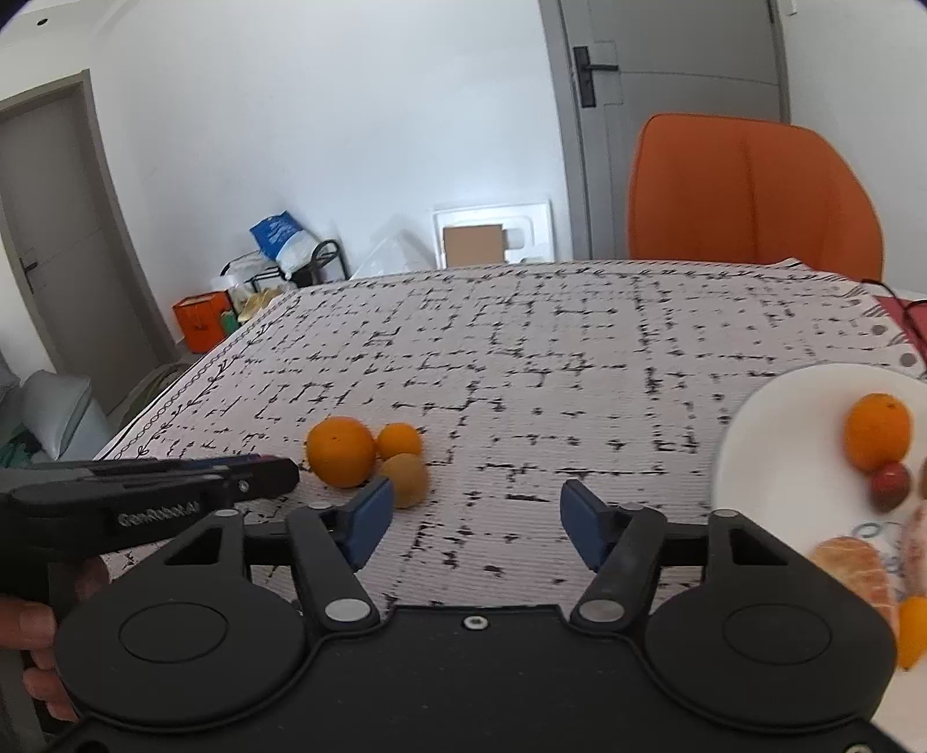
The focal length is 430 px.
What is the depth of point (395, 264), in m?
1.584
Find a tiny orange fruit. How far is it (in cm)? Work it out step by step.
Location: (339, 445)
Opposite edges: (340, 417), (340, 488)
Apparent span = 488 - 417 = 71 px
True span ≈ 3.7 cm
Distance from the camera = focal length · true span / apparent span = 430 · 3.7 / 71 = 22.4 cm
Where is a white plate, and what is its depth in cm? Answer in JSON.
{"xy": [783, 469], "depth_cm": 16.0}
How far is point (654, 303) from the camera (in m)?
0.323
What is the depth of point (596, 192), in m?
1.433
